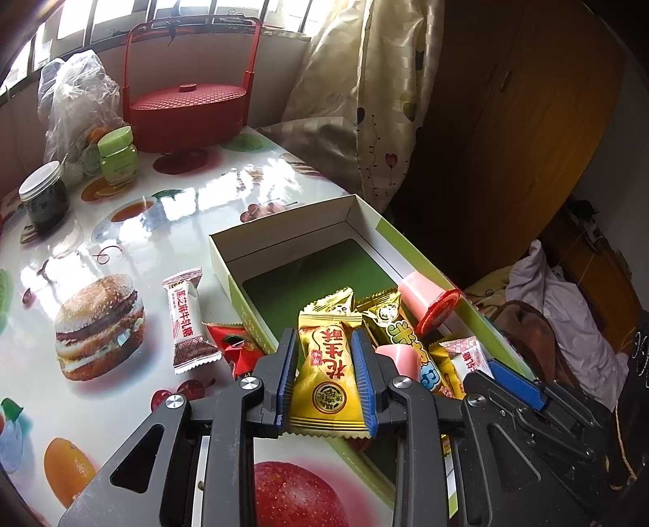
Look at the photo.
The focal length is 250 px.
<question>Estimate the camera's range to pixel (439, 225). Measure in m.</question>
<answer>0.870 m</answer>
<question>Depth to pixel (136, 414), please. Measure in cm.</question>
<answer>10.4 cm</answer>
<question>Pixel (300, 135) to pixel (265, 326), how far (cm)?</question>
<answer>54.3 cm</answer>
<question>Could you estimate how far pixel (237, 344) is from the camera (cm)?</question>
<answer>12.8 cm</answer>
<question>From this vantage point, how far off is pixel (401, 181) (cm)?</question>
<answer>61.7 cm</answer>
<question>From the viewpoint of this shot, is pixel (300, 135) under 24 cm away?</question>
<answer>no</answer>
